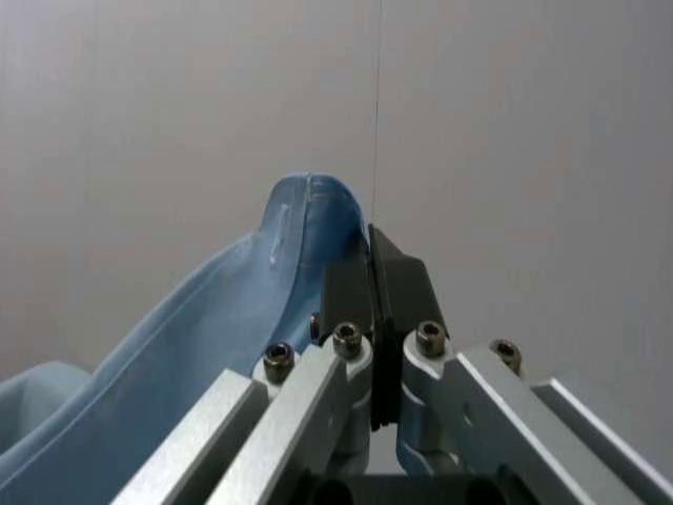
Prompt: Find the depth of the spot at x=365, y=136.
Response: 55.6 cm

Prompt: Find the depth of the spot at x=465, y=334.
Response: 44.7 cm

Prompt: Find the depth of the spot at x=55, y=197.
Response: 133.1 cm

Prompt: Find the depth of the spot at x=504, y=274.
Response: 42.1 cm

Prompt: Find the depth of the spot at x=171, y=135.
Response: 89.8 cm

Prompt: Find the depth of the spot at x=252, y=143.
Response: 71.7 cm

Prompt: Compute the depth of the spot at x=220, y=113 in camera coordinates.
Response: 79.2 cm

